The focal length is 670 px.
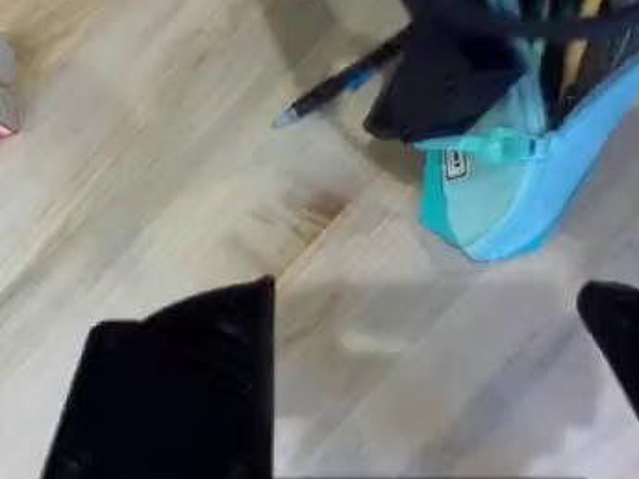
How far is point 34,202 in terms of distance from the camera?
0.465 metres

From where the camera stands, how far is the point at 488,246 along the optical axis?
38.3 cm

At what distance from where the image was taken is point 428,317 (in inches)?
16.79

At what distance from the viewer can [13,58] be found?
481 millimetres

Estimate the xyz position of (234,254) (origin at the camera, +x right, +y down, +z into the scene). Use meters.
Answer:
(-0.057, 0.010, 0.444)

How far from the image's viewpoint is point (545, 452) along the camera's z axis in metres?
0.409

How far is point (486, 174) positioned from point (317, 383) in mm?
165

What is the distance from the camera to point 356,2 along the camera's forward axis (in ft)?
1.511

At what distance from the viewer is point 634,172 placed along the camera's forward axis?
42.7cm

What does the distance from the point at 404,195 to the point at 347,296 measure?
0.075 metres

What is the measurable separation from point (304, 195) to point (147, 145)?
117 millimetres

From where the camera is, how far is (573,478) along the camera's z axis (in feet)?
1.328

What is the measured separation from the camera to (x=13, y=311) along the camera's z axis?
0.455 meters

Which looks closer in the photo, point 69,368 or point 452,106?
point 452,106

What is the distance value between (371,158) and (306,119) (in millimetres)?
51

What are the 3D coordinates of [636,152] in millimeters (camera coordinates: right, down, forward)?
(194, -53, 428)

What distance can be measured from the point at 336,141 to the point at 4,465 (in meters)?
0.311

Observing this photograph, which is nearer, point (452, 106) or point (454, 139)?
point (452, 106)

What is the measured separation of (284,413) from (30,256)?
0.207 metres

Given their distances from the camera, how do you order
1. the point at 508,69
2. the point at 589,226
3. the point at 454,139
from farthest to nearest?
the point at 589,226
the point at 454,139
the point at 508,69

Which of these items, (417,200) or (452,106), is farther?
(417,200)

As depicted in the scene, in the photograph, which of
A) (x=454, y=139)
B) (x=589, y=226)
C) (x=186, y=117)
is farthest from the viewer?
(x=186, y=117)

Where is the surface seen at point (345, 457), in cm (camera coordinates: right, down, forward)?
(1.6, 13.5, 41.9)
